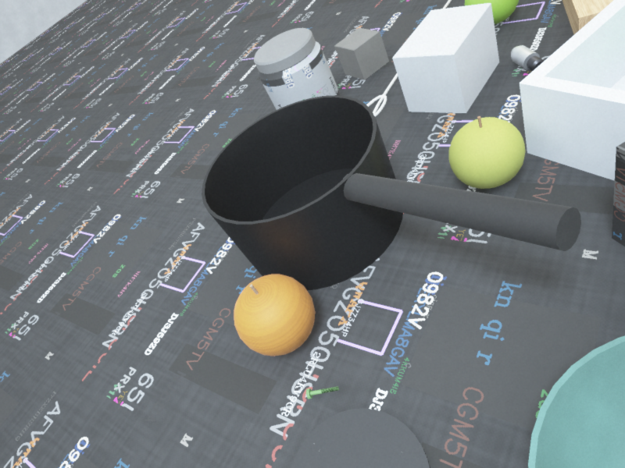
From where the picture was taken, the jar at column 294, row 68 is about 52.7 cm away.
From the lens, the box at column 448, row 59 is about 46.7 cm away.
The bolt at column 311, row 392 appears at a camera distance of 34.8 cm.
Looking through the camera, the plug at column 526, row 58 is about 50.1 cm away.
Between the spot at pixel column 223, row 241 and the bolt at column 311, row 392, the distance is 23.2 cm.
Of the two, the spot at pixel column 223, row 241 and the spot at pixel column 608, row 229, the farther is the spot at pixel column 223, row 241.
